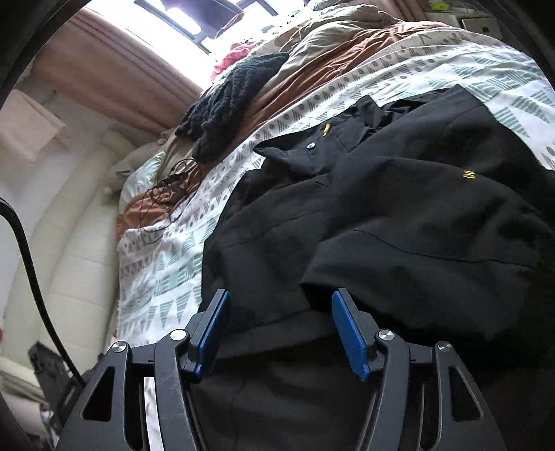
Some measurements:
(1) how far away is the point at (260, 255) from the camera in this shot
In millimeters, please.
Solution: 273 millimetres
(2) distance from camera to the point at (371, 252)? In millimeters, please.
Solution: 163 millimetres
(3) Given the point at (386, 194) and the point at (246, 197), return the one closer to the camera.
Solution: The point at (386, 194)
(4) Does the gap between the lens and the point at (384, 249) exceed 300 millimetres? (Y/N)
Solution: N
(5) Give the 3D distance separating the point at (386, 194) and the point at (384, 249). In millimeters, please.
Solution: 59 millimetres
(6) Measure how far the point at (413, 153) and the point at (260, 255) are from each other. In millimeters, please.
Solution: 223 millimetres
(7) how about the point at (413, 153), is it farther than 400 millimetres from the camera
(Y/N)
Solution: N
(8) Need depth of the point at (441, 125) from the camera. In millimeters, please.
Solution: 162 millimetres
